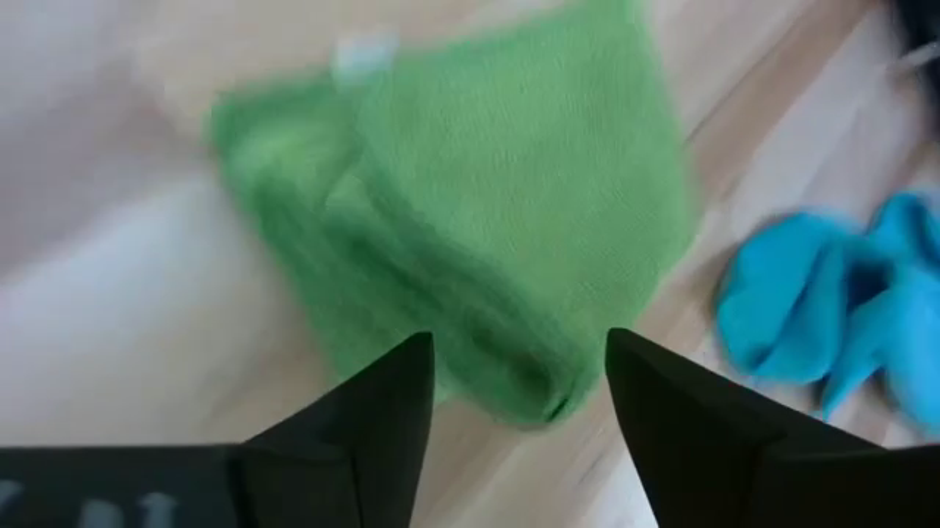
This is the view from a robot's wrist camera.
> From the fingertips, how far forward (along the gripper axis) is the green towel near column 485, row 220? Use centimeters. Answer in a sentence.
Looking down the gripper's axis, the fingertips are behind the green towel near column 485, row 220 by 5.5cm.
